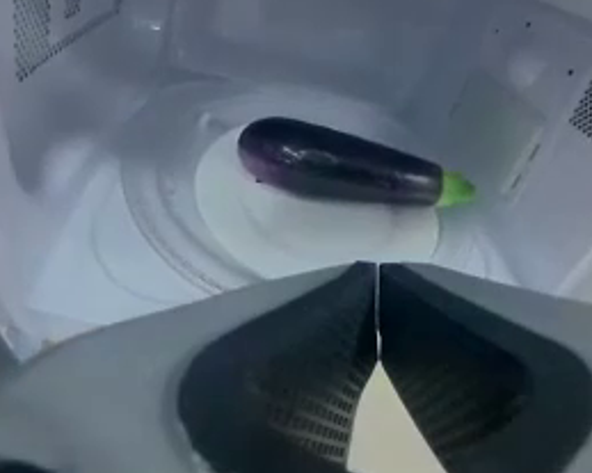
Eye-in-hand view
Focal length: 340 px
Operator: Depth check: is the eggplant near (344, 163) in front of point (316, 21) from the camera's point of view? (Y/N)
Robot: Y
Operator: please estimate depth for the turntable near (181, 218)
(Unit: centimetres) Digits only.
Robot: 19.9
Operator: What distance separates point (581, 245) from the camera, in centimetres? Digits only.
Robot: 17.4
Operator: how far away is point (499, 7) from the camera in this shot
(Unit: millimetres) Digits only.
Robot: 213
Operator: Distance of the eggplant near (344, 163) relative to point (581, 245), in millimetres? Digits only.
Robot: 156
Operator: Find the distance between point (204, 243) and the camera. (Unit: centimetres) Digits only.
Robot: 19.1
